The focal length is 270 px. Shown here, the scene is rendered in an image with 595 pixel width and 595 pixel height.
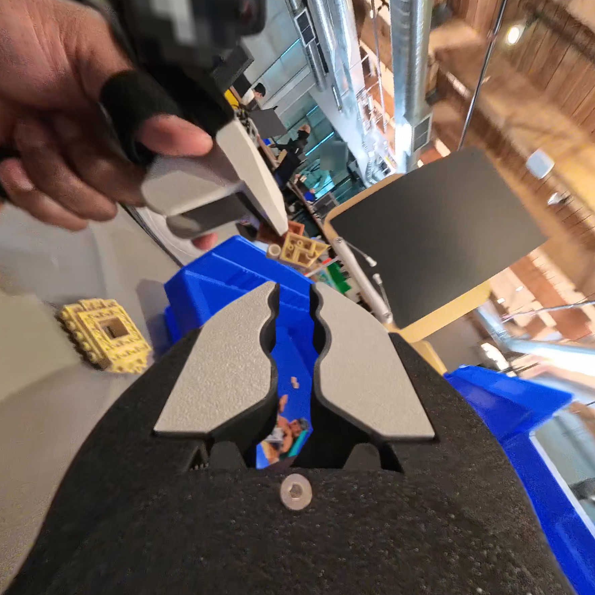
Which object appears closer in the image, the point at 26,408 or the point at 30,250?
the point at 26,408

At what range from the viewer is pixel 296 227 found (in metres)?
0.16

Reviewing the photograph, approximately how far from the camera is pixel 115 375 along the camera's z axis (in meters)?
0.18

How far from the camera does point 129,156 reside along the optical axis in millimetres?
126

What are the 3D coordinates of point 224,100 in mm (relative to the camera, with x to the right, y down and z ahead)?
(-33, -89, 125)

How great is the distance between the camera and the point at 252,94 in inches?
166.13

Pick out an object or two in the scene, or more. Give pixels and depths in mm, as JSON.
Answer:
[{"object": "grey table", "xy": [25, 382], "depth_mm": 139}, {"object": "blue bin", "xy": [224, 277], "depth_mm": 264}]

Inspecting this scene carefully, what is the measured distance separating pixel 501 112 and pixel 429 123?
3.565ft

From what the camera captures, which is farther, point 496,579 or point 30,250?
point 30,250

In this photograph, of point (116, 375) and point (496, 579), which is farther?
point (116, 375)

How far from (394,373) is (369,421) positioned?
19mm

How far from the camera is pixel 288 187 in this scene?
14.499ft

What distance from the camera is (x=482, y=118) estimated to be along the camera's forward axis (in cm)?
387.4

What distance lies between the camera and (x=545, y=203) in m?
3.75

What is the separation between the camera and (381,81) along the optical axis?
487.3 cm

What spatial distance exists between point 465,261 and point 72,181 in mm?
647

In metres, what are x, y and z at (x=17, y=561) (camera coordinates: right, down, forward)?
(-0.112, 0.106, 0.106)

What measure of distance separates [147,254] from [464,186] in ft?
2.20
